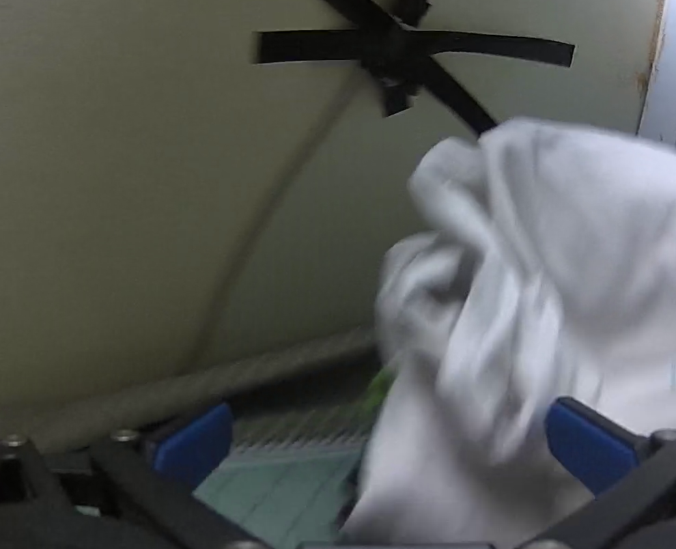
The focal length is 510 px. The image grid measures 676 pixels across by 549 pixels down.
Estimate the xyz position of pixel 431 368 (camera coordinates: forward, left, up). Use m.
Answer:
(0.148, -0.028, -0.028)

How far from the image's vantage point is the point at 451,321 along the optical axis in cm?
15.1

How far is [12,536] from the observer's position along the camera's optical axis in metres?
0.056

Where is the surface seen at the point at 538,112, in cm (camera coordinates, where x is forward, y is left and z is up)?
(34.6, -14.8, 12.3)

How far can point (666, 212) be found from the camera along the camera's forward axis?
0.561 feet

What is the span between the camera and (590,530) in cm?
6.0

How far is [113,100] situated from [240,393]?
0.201 metres

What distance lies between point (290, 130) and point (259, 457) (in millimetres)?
199

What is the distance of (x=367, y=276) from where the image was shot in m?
0.363

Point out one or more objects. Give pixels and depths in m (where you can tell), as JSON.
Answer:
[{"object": "white garment", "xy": [575, 336]}, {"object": "green mat", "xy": [275, 479], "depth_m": 0.284}, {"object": "pale yellow wall", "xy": [43, 90], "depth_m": 0.235}]

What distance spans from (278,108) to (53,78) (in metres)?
0.135

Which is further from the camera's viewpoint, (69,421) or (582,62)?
(582,62)

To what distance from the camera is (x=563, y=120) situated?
1.172 feet

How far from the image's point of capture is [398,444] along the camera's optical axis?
0.476ft

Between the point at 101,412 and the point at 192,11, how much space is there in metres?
0.244

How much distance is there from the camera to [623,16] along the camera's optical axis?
1.063ft

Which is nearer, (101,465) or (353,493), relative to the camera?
(101,465)

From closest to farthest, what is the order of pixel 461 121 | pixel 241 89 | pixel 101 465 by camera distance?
pixel 101 465
pixel 241 89
pixel 461 121
